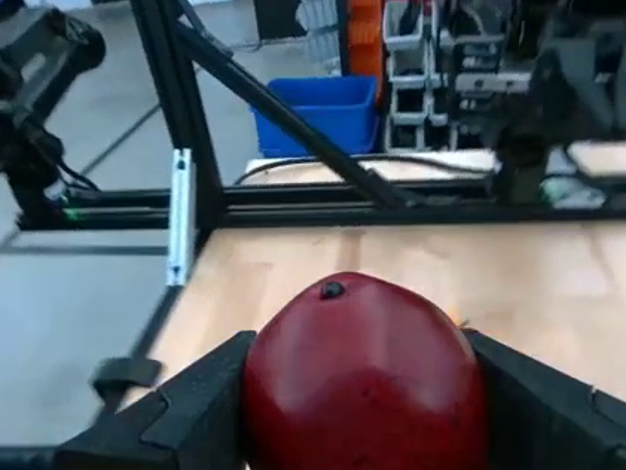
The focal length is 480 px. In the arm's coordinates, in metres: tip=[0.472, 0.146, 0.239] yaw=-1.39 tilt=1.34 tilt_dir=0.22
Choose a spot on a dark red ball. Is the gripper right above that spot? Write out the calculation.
Dark red ball: at (366, 399)
Where the gripper would land: below the image
Gap right in the image ≈ 0.002 m
Gap up in the image ≈ -0.032 m, ignoring height (the point only appears above the landing spot because of the viewpoint)
Image right, in the arm's axes = (cos(yaw), sin(yaw)) = (cos(-1.39), sin(-1.39)) = (0.180, -0.984)
Image up, in the arm's axes = (-sin(yaw), cos(yaw)) = (0.984, 0.180)
Move = gap right × image right + gap up × image up = 0.002 × (0.180, -0.984) + (-0.032) × (0.984, 0.180) = (-0.031, -0.008) m
Target = tip + move = (0.472, 0.146) + (-0.031, -0.008) = (0.441, 0.138) m
Length of the move = √((-0.031)² + (-0.008)²) = 0.032 m
Lined up (within 0.02 m)? 0.032 ≥ 0.02, so no
